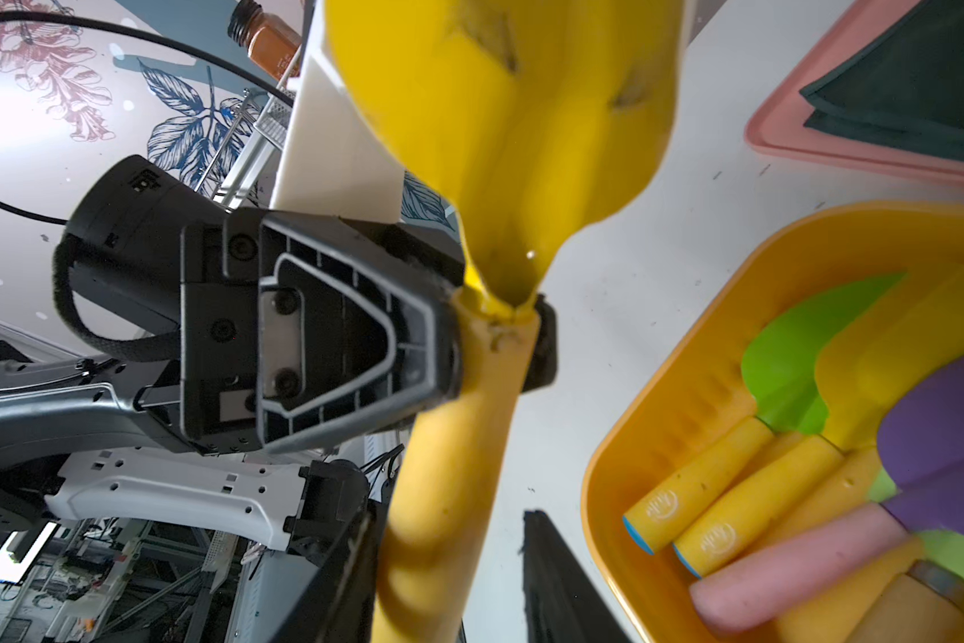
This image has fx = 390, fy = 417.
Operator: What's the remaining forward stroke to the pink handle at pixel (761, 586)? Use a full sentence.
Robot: To be level with the pink handle at pixel (761, 586), the gripper must still advance 2.2 inches.
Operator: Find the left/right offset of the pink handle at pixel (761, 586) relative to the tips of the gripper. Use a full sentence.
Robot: The arm's lateral step to align the jaws with the pink handle at pixel (761, 586) is 6.3 inches to the right.
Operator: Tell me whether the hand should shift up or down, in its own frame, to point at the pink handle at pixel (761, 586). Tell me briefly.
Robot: The gripper should go down.
